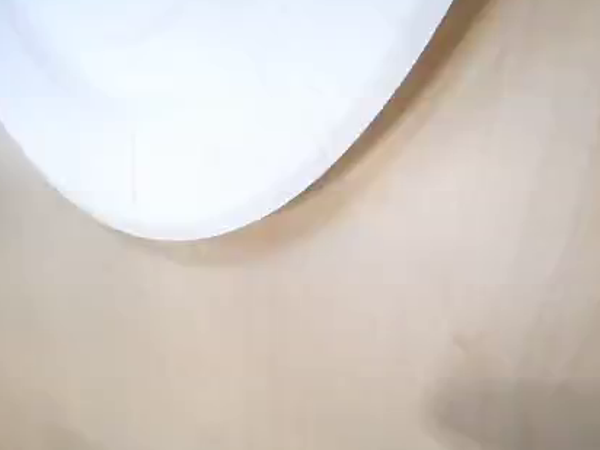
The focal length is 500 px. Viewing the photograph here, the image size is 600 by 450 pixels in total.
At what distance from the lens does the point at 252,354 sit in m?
0.12

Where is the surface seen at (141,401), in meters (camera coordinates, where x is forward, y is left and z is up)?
(0.162, 0.053, -0.060)

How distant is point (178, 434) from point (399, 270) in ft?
0.33

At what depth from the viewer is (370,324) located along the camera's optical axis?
0.328ft

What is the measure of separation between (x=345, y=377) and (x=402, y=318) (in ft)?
0.07

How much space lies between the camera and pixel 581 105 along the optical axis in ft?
0.24

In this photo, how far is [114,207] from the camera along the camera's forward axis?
126 millimetres

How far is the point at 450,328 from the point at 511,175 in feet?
0.09

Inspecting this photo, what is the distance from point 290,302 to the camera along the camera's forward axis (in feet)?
0.36

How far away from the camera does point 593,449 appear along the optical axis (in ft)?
0.28

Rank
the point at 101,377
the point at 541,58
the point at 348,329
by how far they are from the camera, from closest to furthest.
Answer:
1. the point at 541,58
2. the point at 348,329
3. the point at 101,377

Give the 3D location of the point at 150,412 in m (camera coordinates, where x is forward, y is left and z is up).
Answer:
(0.161, 0.050, -0.064)

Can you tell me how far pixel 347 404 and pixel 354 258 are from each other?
0.03 metres

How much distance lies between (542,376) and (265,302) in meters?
0.05

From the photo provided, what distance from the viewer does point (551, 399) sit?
86 millimetres

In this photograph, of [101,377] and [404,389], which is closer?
[404,389]

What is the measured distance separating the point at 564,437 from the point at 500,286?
26mm

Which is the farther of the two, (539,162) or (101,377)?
(101,377)

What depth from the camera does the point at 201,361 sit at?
13.6 cm

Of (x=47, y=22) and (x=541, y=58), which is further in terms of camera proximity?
(x=47, y=22)

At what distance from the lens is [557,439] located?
87 millimetres

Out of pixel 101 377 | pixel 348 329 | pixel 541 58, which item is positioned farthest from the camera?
pixel 101 377

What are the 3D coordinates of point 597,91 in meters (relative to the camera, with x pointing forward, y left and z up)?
(0.073, -0.036, 0.016)
